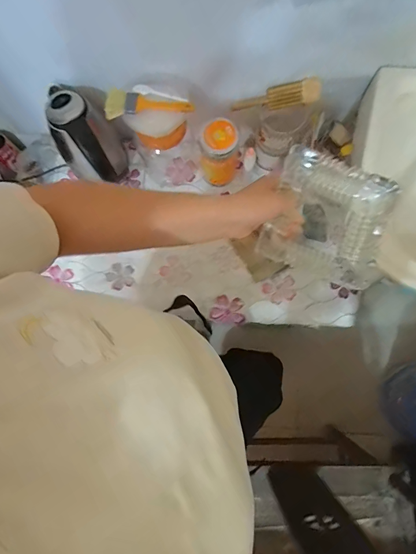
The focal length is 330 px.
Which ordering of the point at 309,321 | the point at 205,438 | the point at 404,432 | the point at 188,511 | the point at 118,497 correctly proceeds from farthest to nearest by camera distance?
the point at 404,432 > the point at 309,321 > the point at 205,438 > the point at 188,511 > the point at 118,497

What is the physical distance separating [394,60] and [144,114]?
507 millimetres

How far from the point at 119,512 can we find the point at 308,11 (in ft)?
2.447

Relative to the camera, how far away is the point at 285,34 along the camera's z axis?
0.606 metres

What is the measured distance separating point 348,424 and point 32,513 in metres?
1.441

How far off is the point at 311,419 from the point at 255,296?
2.761 feet

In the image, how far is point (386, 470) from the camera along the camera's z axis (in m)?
0.779

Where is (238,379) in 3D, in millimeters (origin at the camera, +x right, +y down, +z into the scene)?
(82, 274, 871)

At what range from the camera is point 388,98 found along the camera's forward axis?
634 millimetres

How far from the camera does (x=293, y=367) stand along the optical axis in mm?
1483

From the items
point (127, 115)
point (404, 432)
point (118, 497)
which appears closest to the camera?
point (118, 497)

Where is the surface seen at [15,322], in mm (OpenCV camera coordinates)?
(-116, 28, 196)

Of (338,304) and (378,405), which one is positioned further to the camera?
(378,405)

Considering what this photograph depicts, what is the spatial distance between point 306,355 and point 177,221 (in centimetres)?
127.5

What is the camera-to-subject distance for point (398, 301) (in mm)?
1364

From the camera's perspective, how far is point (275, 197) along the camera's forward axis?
0.372 m

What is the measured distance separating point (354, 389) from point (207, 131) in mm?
1182

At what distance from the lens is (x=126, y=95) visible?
691mm

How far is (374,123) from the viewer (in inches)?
24.09

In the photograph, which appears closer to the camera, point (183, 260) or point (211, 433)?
point (211, 433)

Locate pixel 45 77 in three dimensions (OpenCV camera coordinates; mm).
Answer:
(-428, -528, 861)

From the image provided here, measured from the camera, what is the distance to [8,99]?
907 millimetres

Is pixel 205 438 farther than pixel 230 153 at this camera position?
No
